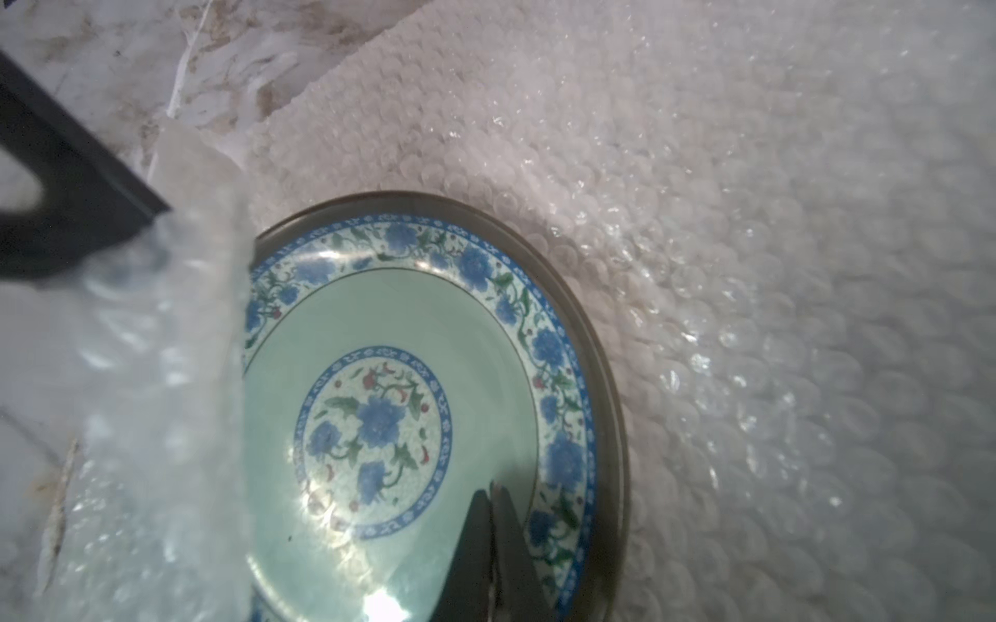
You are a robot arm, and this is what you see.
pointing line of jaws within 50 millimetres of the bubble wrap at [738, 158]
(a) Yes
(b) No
b
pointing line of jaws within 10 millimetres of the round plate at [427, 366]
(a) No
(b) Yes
a
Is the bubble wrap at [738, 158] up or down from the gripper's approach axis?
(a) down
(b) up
b
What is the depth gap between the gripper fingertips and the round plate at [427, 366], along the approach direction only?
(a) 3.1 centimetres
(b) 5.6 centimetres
a
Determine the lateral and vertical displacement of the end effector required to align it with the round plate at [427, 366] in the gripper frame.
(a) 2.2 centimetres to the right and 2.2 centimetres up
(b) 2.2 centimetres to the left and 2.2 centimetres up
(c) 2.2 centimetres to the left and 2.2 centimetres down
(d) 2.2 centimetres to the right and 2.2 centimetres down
b
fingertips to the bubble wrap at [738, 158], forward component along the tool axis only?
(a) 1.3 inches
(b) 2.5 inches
b
